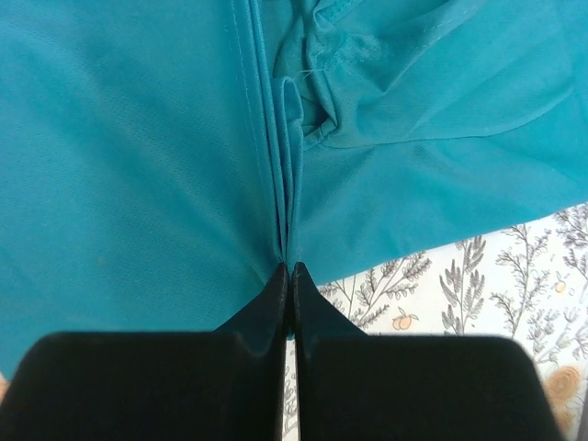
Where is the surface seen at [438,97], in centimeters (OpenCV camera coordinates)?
(8.0, -7.0, 19.9)

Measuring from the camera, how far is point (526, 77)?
213 mm

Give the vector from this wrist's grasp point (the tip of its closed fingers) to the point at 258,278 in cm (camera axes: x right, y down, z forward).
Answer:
(-1.8, 1.0, 4.5)

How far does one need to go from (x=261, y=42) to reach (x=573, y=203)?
23.1 centimetres

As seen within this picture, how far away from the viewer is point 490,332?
26.6cm

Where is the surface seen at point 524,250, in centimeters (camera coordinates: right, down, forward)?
(16.4, 1.8, 25.5)

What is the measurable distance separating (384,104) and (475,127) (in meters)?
0.062

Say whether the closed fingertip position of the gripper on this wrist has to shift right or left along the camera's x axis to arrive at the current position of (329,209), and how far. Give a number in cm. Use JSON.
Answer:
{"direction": "right", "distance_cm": 2.1}

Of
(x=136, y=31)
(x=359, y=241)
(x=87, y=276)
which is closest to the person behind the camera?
(x=136, y=31)

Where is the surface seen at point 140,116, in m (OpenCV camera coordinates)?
(-0.071, -0.050, 0.166)

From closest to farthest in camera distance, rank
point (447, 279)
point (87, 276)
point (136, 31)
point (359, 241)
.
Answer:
point (136, 31) < point (87, 276) < point (359, 241) < point (447, 279)

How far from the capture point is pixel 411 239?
0.222 meters

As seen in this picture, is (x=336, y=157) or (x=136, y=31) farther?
(x=336, y=157)

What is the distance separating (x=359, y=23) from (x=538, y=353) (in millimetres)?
281

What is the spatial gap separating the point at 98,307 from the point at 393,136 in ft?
0.590

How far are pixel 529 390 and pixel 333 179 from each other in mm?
171

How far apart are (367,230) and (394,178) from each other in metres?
0.034

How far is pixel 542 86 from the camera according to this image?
21.6 centimetres

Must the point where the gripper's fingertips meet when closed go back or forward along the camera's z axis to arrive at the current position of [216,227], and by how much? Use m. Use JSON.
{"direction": "forward", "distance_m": 0.036}

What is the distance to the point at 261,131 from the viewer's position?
163 mm

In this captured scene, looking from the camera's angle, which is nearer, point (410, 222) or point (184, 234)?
point (184, 234)

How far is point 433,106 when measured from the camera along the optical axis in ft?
0.655

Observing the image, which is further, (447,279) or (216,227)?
(447,279)

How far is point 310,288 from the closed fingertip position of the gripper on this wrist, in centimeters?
3.7

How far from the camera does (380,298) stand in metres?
0.235

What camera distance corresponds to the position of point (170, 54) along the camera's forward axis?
0.162 m

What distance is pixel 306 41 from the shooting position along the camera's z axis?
6.84 inches
